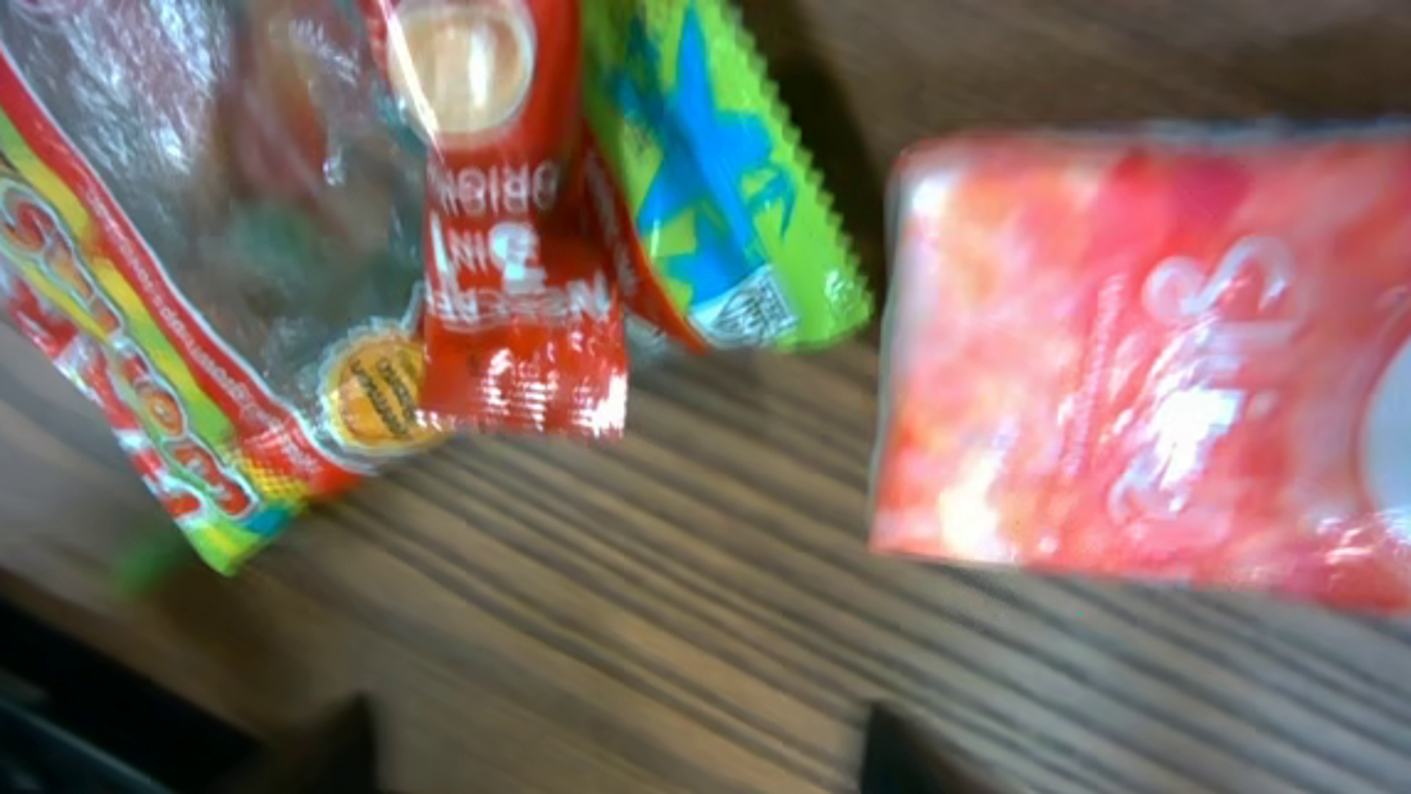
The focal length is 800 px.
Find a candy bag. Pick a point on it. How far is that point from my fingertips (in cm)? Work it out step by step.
Where the fingertips would meet: at (615, 734), depth ≈ 9.5 cm
Candy bag: at (1148, 390), depth ≈ 9.2 cm
Forward = object depth - fingertip depth = 9.2 - 9.5 = -0.3 cm
Right of the fingertips ≈ 6.2 cm
Down from the fingertips ≈ -4.1 cm
Straight-line distance = √(forward² + right² + down²) = √((-0.3)² + 6.2² + (-4.1)²) = 7.4 cm
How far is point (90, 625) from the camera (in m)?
0.254
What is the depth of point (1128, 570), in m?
0.101
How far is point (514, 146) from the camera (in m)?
0.094
